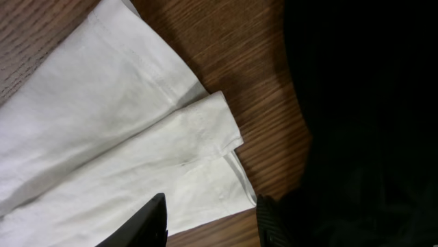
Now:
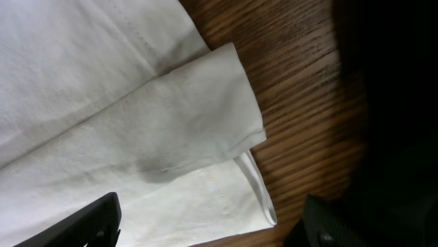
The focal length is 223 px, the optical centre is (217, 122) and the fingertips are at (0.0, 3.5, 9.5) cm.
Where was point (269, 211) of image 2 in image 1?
[250, 195]
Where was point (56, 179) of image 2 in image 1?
[113, 173]
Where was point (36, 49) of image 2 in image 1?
[108, 95]
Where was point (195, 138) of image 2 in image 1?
[201, 143]
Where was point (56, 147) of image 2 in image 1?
[117, 151]
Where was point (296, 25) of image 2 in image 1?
[255, 76]
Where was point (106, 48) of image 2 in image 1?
[149, 93]
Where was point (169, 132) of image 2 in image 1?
[185, 140]
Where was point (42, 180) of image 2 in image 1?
[104, 174]
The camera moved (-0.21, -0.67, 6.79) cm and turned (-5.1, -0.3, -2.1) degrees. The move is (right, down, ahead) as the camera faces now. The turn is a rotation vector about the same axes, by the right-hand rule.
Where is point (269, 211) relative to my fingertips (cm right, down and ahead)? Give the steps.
In image 1: (250, 195)
Lens distortion: small
With the camera's turn undone = (250, 195) rotated by (5.1, 0.3, 2.1) degrees = (248, 175)
Parallax in y = 175 − 211 = -36 px
Pixels from centre = 175 − 122 = 53 px
Depth = (focal length × move down − pixels from centre × move ahead) ÷ parallax = (223 × (-0.67) − 53 × 6.79) ÷ (-36) = (-149.41 − 359.87) ÷ (-36) = -509.28 ÷ (-36) = 14.1 cm
Right of the camera = (x − centre x) × depth ÷ focal length = (269 − 217) × 14.1 ÷ 223 = 3.3 cm
Down from the camera = (y − centre y) × depth ÷ focal length = (211 − 122) × 14.1 ÷ 223 = 5.6 cm
From the fingertips = (right, down, depth) − fingertips = (3.3, 5.6, 14.1) − (0.0, 3.5, 9.5) = (3.3, 2.1, 4.6) cm
Would the fingertips close on that exact spot? no
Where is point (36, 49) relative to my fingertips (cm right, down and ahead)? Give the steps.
In image 1: (108, 95)
Lens distortion: small
With the camera's turn undone = (108, 95) rotated by (5.1, 0.3, 2.1) degrees = (109, 71)
Parallax in x = 109 − 36 = 73 px
Pixels from centre = 109 − 217 = -108 px
Depth = (focal length × move right − pixels from centre × move ahead) ÷ parallax = (223 × (-0.21) − (-108) × 6.79) ÷ 73 = (-46.83 − (-733.32)) ÷ 73 = 686.49 ÷ 73 = 9.4 cm
Right of the camera = (x − centre x) × depth ÷ focal length = (36 − 217) × 9.4 ÷ 223 = -7.6 cm
Down from the camera = (y − centre y) × depth ÷ focal length = (49 − 122) × 9.4 ÷ 223 = -3.1 cm
From the fingertips = (right, down, depth) − fingertips = (-7.6, -3.1, 9.4) − (0.0, 3.5, 9.5) = (-7.6, -6.6, -0.1) cm
Would the fingertips close on that exact spot? no
